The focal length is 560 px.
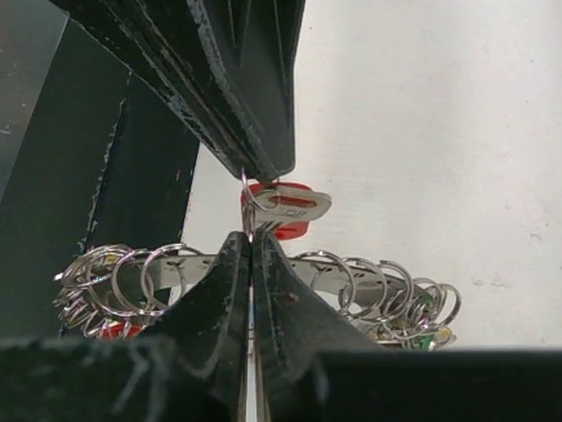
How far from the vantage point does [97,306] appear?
0.694ft

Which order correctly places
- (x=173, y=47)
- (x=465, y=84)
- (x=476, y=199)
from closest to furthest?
(x=173, y=47), (x=476, y=199), (x=465, y=84)

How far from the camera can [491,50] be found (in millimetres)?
425

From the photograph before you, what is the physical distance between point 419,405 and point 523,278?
1.162 ft

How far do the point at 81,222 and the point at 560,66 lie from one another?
1.201ft

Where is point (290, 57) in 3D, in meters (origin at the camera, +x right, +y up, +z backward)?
(0.002, 0.041, -0.148)

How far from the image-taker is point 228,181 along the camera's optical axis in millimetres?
382

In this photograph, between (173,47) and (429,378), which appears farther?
(173,47)

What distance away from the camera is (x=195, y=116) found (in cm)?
13.8

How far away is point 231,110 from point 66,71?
0.334m

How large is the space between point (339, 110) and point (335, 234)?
9.6cm

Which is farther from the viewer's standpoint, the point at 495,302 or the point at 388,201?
the point at 388,201

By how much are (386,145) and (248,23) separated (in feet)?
0.885

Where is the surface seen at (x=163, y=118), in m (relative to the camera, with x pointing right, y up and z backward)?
(-0.087, 0.068, -0.402)

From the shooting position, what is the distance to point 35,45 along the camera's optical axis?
1.403ft

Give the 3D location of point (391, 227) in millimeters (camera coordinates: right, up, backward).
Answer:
(71, -10, -367)

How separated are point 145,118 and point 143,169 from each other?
43 millimetres

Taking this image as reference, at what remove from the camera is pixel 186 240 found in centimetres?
36.5

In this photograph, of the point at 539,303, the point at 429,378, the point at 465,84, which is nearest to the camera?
the point at 429,378

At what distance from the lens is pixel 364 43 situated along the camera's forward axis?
0.428m

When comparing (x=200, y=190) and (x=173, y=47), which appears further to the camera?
(x=200, y=190)

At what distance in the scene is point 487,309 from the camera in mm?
347

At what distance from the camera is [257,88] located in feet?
0.456
